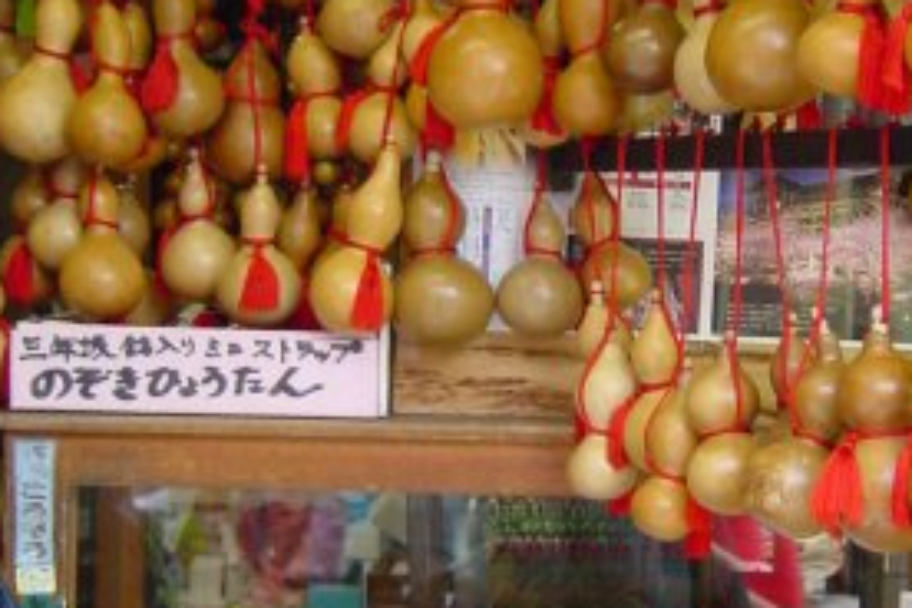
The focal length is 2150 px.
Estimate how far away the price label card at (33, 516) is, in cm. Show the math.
Opposite edges: (34, 437), (33, 596)
Physical span ≈ 16.9 cm
Span in pixels = √((34 - 33)² + (596 - 437)²) = 159 px
Depth = focal length × physical span / span in pixels = 2150 × 16.9 / 159 = 228.5 cm
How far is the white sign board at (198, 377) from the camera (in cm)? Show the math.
Opposite edges: (6, 368), (390, 373)
Physical span ≈ 40.8 cm
Span in pixels = √((390 - 6)² + (373 - 368)²) = 384 px
Depth = focal length × physical span / span in pixels = 2150 × 40.8 / 384 = 228.4 cm
